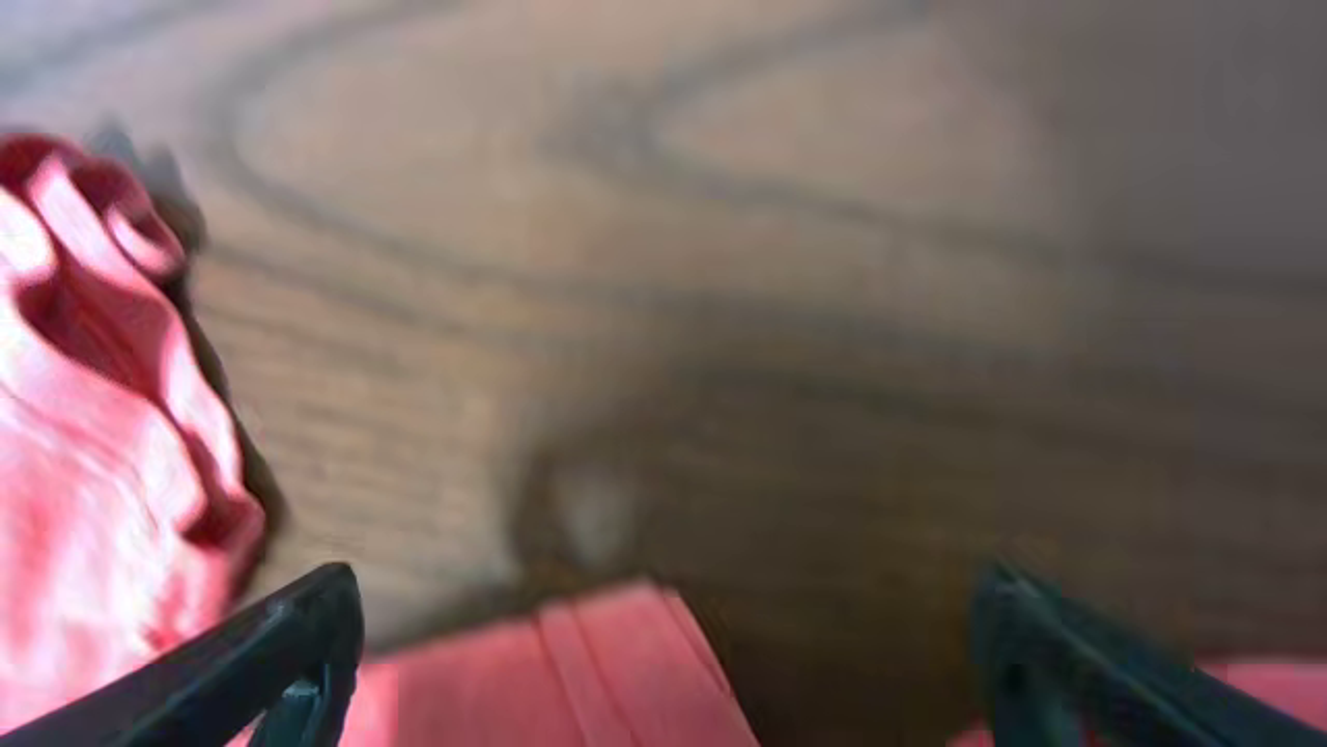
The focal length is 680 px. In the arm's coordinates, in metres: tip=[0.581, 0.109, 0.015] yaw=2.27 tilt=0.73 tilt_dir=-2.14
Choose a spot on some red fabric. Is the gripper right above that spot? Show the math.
Red fabric: at (131, 515)
Spot straight below the gripper: (689, 607)
Gap right in the picture ≈ -0.122 m
Gap up in the picture ≈ 0.015 m
Picture right, in the arm's axes = (cos(yaw), sin(yaw)) = (cos(2.27), sin(2.27)) = (-0.644, 0.765)
Picture up, in the arm's axes = (-sin(yaw), cos(yaw)) = (-0.765, -0.644)
Move = gap right × picture right + gap up × picture up = -0.122 × (-0.644, 0.765) + 0.015 × (-0.765, -0.644) = (0.067, -0.103) m
New position = tip + move = (0.581, 0.109) + (0.067, -0.103) = (0.648, 0.006) m
Distance to move = √(0.067² + (-0.103)²) = 0.123 m
Lined up (within 0.02 m)? 0.123 ≥ 0.02, so no
